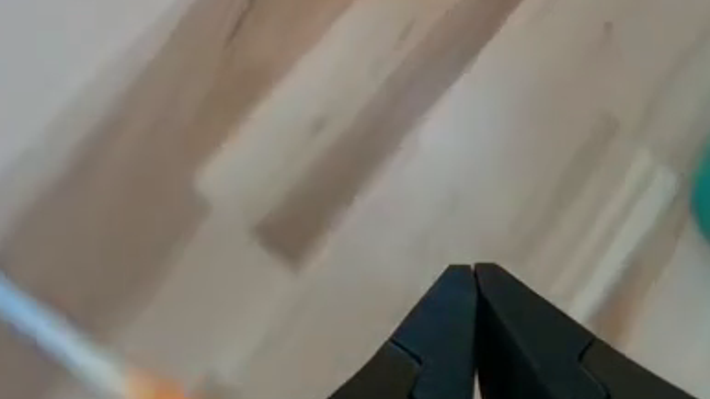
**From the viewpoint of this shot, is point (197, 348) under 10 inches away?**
yes

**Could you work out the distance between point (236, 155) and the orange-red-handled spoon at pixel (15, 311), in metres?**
0.077 metres

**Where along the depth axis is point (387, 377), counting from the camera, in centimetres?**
6.4 centimetres

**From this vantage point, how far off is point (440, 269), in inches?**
7.7 inches

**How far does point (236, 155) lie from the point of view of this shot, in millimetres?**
195 millimetres

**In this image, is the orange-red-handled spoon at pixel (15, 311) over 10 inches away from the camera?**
no

